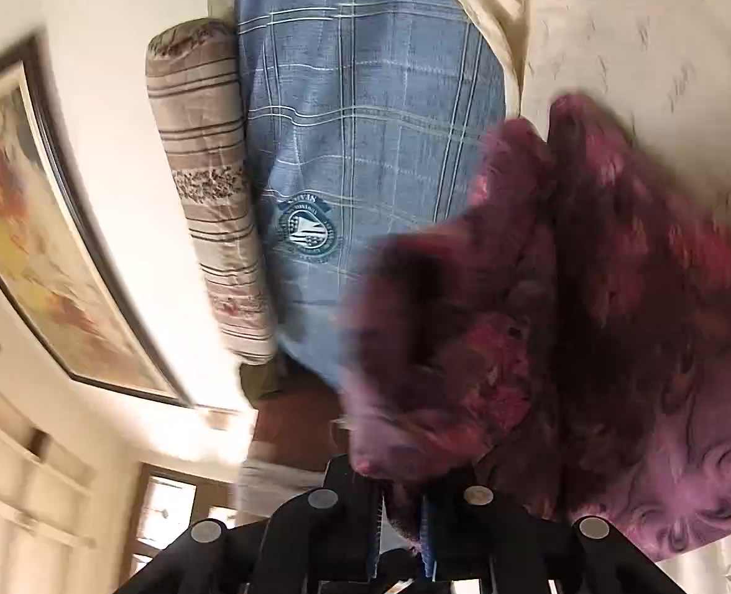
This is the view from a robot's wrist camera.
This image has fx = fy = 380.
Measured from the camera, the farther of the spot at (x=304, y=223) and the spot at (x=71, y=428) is the spot at (x=71, y=428).
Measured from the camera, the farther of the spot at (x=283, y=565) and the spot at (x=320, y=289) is the spot at (x=320, y=289).
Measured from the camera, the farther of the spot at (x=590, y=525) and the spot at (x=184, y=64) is the spot at (x=184, y=64).
